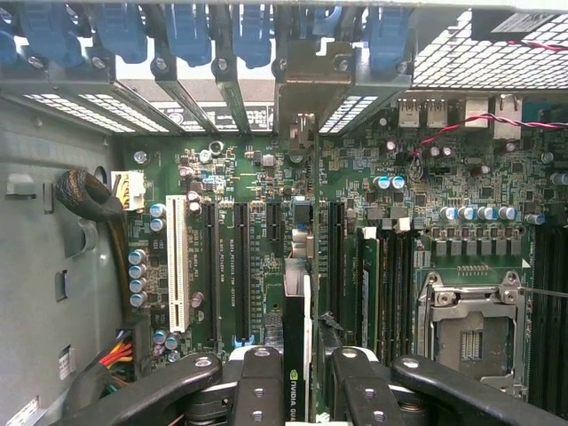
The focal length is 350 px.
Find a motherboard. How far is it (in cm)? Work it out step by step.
Pixel: (413, 244)
Endpoints: (129, 226), (534, 258)
Size in pixels = sqrt((534 - 129)^2 + (258 - 226)^2) = 406 px
Real size: about 27.5 cm
Depth = focal length * real size / size in pixels = 350 * 27.5 / 406 = 23.7 cm
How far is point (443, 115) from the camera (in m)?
0.22
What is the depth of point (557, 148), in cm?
23.5
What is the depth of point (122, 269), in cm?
22.3
